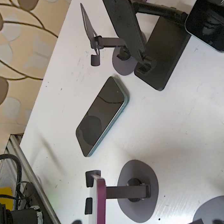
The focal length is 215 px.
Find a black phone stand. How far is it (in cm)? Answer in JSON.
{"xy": [159, 56], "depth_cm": 33.8}
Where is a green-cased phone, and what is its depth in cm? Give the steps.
Pixel: (102, 116)
Edges: (80, 149), (122, 83)
Span in the image = √((122 − 80)² + (149 − 83)²) = 78 px
Actual span ≈ 15.0 cm
Distance = focal length × actual span ÷ span in the image = 215 × 15.0 ÷ 78 = 41.3 cm
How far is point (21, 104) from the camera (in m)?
0.670
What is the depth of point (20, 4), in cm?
56.9
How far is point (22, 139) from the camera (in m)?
0.635
